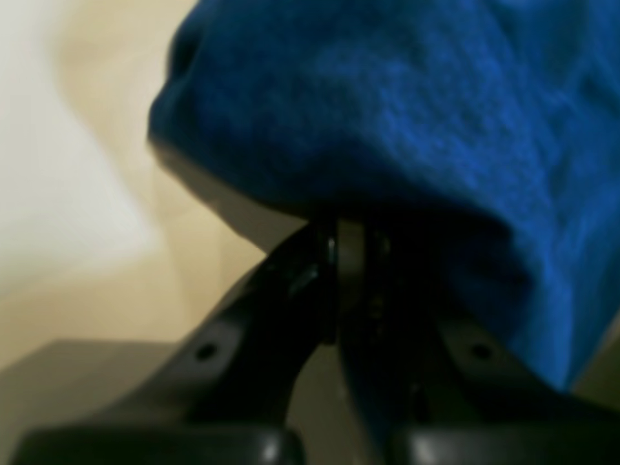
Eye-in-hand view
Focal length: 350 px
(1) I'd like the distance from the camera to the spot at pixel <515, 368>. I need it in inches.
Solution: Estimated at 2.2 inches.
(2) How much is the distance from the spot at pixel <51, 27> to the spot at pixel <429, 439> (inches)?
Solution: Just about 5.1 inches.
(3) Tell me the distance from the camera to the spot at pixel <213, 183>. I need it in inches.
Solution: The camera is 4.4 inches from the spot at pixel <213, 183>.
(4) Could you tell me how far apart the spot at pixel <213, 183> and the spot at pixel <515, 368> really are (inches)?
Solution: roughly 3.7 inches
